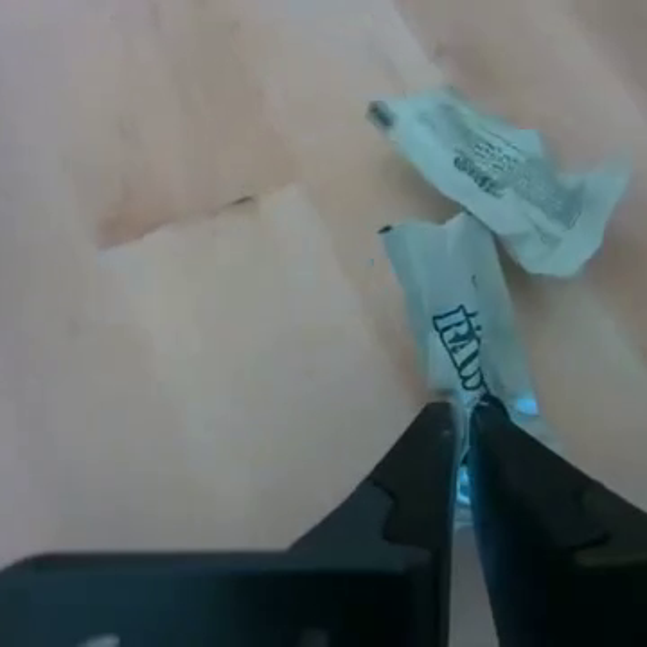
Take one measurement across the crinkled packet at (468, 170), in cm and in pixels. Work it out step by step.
Physical size ≈ 5.0 cm
Edge pixels: (388, 137), (603, 227)
Apparent size = √((603 - 388)² + (227 - 137)²) = 233 px
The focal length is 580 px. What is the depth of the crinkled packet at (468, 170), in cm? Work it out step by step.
Distance = focal length × physical size / apparent size = 580 × 5.0 / 233 = 12.4 cm
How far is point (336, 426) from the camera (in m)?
0.11
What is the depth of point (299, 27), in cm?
14.7
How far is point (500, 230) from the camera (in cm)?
11.9
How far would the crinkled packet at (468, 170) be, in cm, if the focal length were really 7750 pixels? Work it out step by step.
Distance = focal length × physical size / apparent size = 7750 × 5.0 / 233 = 166.3 cm
